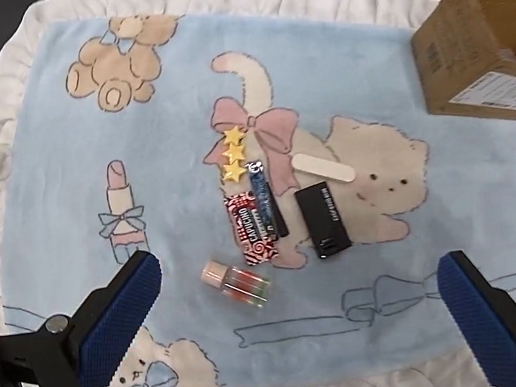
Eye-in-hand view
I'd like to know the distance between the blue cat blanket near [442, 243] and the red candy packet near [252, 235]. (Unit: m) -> 0.18 m
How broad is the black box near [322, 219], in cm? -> 3 cm
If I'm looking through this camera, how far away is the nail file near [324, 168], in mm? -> 291 mm
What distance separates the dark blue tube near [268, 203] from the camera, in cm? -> 27 cm
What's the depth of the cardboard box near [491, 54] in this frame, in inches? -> 9 in
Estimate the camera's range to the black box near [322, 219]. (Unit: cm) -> 28 cm
